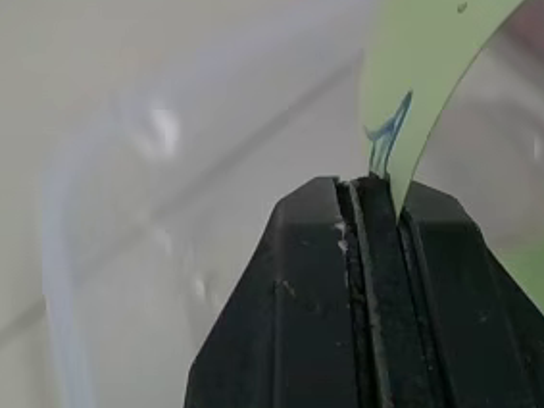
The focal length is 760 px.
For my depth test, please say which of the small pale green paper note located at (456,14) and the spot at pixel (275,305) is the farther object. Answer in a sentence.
Between the small pale green paper note located at (456,14) and the spot at pixel (275,305), the more distant from the lens is the small pale green paper note located at (456,14).
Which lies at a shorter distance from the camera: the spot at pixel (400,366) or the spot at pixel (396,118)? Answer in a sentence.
For the spot at pixel (400,366) versus the spot at pixel (396,118), closer to the camera is the spot at pixel (400,366).
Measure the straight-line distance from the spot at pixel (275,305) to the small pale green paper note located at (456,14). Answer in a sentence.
The estimated distance from the small pale green paper note located at (456,14) to the spot at pixel (275,305) is 1.7 in.
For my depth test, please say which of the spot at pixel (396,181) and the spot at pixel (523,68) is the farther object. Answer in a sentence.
Out of the spot at pixel (396,181) and the spot at pixel (523,68), the one further from the camera is the spot at pixel (523,68).
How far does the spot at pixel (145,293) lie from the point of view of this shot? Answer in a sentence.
The range from the camera to the spot at pixel (145,293) is 9.6 in.
